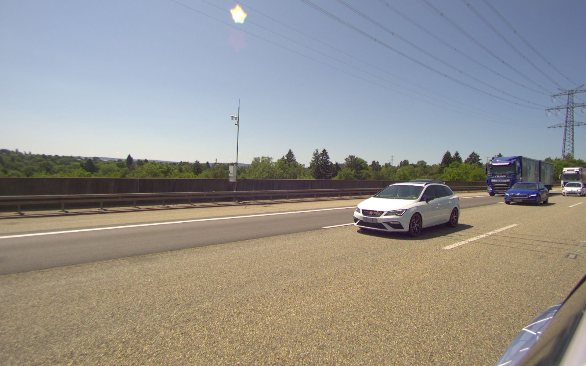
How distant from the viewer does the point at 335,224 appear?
10.1m

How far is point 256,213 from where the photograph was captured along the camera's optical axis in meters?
12.9

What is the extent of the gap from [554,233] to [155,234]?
11.0 m

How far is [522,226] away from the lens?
985 cm

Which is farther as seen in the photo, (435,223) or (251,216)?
(251,216)

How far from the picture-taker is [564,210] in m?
15.1

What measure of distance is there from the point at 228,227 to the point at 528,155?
34.7 meters

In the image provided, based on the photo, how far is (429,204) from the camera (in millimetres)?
8557

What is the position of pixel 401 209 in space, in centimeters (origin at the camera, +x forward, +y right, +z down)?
(797, 296, 75)

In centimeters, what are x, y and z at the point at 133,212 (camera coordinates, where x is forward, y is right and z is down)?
(1303, -669, 138)

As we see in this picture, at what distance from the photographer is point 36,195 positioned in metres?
12.5

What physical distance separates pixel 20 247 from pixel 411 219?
8991mm

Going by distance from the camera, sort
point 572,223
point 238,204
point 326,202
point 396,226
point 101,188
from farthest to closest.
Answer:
point 326,202, point 238,204, point 101,188, point 572,223, point 396,226

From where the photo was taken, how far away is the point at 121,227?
9130mm

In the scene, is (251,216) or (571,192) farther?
(571,192)

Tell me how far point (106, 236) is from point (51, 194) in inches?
297

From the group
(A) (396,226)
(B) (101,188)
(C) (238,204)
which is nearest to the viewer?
(A) (396,226)

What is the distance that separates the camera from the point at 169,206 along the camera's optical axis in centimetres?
1491

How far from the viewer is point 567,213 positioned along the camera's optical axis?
14026mm

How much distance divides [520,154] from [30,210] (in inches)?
1514

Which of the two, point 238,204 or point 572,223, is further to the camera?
point 238,204

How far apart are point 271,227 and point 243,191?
8.57 m

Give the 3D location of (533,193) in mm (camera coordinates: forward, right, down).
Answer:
(18853, 15213, 852)
